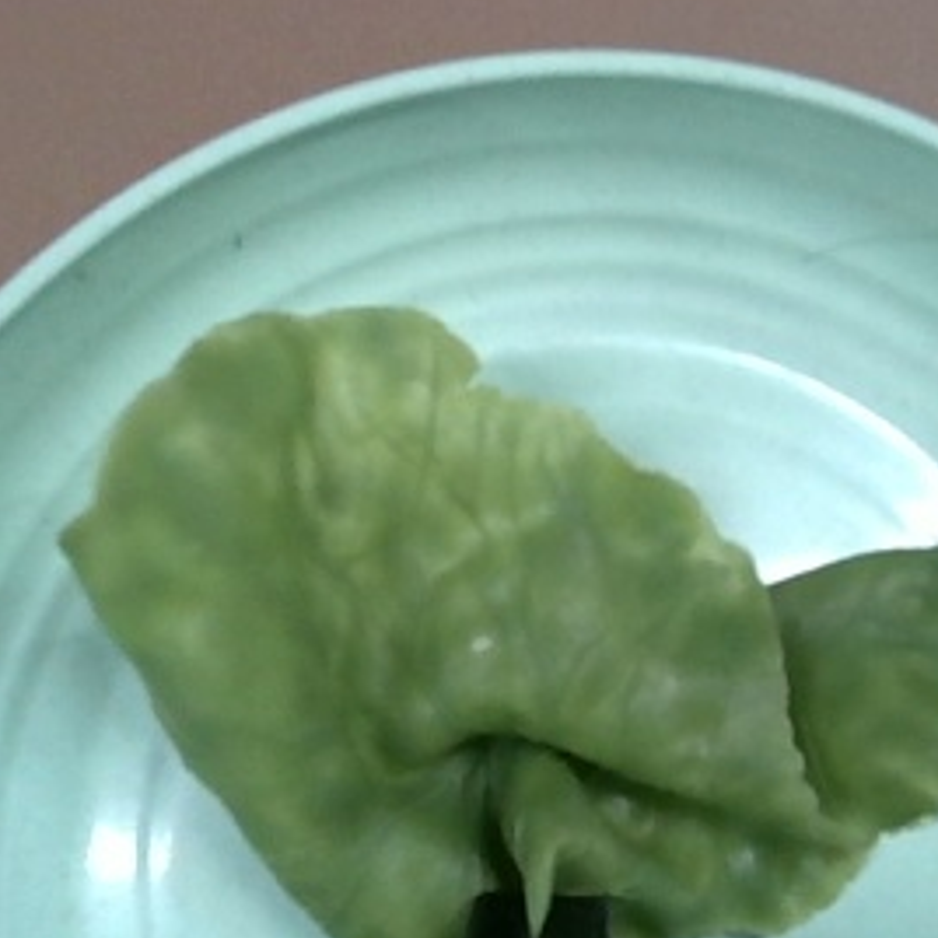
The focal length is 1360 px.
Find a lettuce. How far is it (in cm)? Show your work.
Pixel: (453, 649)
Endpoints: (63, 548), (892, 827)
Span in the image = √((892 − 63)² + (827 − 548)²) = 875 px
Real span ≈ 10.1 cm
Distance from the camera = focal length × real span ÷ span in the image = 1360 × 10.1 ÷ 875 = 15.7 cm
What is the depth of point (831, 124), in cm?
17.3
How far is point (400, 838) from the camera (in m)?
0.160
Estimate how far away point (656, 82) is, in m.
0.171
